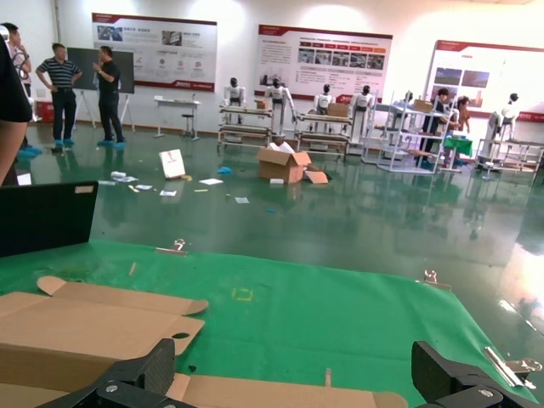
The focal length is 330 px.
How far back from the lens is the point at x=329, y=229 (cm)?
Approximately 302 cm
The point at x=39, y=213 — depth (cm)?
Approximately 66 cm
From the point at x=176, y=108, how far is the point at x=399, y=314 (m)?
Approximately 5.52 m
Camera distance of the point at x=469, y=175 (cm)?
Approximately 508 cm
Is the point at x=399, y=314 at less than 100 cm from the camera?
Yes
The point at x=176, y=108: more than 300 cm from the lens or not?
Yes
